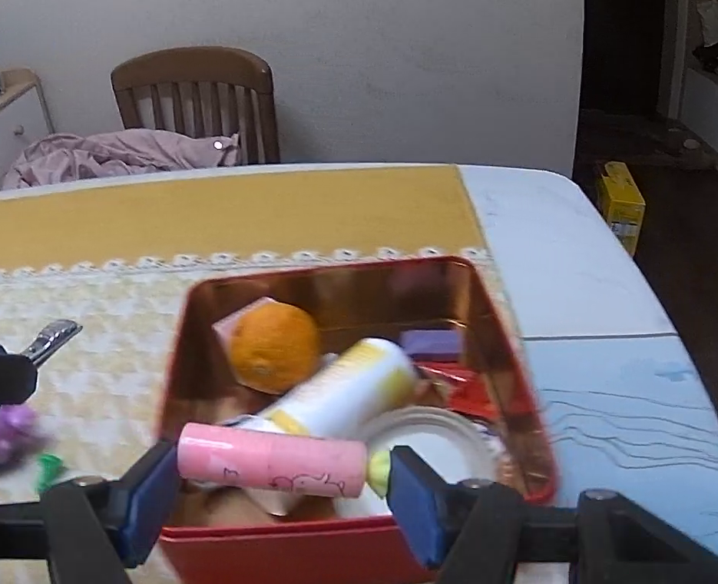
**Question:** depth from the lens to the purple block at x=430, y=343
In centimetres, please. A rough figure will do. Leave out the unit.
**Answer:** 36

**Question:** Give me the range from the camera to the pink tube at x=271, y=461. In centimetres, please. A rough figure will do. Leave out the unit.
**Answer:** 14

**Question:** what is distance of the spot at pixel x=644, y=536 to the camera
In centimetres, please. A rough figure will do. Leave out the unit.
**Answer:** 8

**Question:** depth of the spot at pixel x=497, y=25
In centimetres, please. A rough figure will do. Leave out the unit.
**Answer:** 115

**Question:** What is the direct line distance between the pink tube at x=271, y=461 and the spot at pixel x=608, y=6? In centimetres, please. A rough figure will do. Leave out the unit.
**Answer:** 303

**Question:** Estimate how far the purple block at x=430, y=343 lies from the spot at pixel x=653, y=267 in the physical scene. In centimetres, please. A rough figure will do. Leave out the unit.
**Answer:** 166

